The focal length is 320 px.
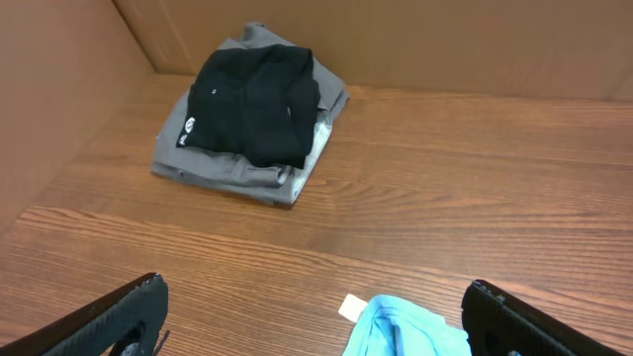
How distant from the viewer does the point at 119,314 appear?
73 mm

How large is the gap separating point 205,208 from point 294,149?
16.6 cm

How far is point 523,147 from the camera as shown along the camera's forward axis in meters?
0.51

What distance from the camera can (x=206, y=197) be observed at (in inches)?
19.64

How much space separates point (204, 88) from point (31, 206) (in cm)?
34.4

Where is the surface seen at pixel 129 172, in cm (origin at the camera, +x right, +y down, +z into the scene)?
(-32.3, -1.1, 54.8)

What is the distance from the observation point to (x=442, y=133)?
546 millimetres

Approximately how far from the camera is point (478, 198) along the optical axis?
1.504 feet

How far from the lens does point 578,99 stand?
573 millimetres

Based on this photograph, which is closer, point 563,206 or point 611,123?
point 563,206

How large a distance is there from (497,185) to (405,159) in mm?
138

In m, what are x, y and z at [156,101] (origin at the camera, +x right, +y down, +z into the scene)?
(-0.341, -0.164, 0.677)

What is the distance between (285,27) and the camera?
0.59 meters

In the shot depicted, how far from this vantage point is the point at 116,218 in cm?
48.8

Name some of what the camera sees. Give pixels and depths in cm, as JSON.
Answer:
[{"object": "small white tag", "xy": [353, 307], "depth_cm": 37.6}]

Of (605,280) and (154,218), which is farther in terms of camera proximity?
(154,218)

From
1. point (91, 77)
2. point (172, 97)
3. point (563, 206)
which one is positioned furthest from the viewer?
point (172, 97)

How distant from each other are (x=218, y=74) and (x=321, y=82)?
0.573ft
